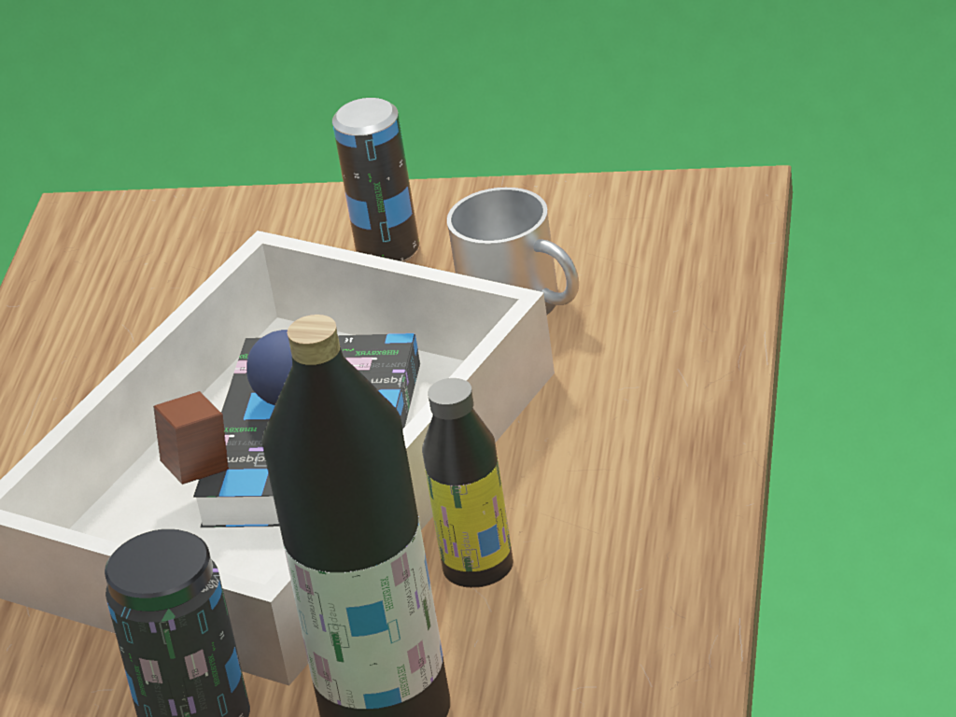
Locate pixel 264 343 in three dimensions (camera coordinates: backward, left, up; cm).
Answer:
(-215.8, 15.8, 1.1)

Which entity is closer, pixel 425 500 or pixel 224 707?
pixel 224 707

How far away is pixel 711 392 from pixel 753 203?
258mm

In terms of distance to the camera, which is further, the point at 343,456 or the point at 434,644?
the point at 434,644

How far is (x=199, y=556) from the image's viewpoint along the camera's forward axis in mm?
1873

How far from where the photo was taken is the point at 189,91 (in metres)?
4.537

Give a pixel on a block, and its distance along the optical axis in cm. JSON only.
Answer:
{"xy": [190, 437], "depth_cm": 210.0}

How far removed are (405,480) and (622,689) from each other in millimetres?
231

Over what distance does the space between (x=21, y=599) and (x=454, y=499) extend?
0.332 meters

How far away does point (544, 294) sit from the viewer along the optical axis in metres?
2.279

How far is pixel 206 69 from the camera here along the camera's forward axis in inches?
180.63

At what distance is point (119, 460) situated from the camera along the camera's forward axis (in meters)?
2.184

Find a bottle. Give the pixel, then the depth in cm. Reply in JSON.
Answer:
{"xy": [465, 488], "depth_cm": 198.5}

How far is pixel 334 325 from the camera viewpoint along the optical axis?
176.7 centimetres

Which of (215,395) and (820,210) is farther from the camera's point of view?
(820,210)

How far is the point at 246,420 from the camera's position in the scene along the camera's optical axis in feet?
7.141

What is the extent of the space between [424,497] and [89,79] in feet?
8.664

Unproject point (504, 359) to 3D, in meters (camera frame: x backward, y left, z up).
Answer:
(-2.155, -0.020, -0.001)

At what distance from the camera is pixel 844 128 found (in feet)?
13.804
